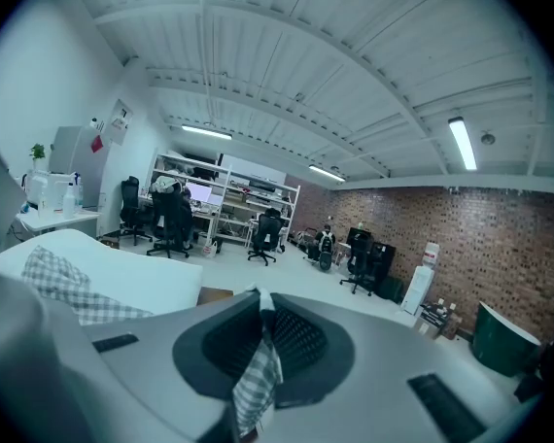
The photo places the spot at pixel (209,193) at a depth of 2.96 meters.
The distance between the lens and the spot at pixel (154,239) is 2.27 meters.
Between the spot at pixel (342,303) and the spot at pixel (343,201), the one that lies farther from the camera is the spot at pixel (343,201).
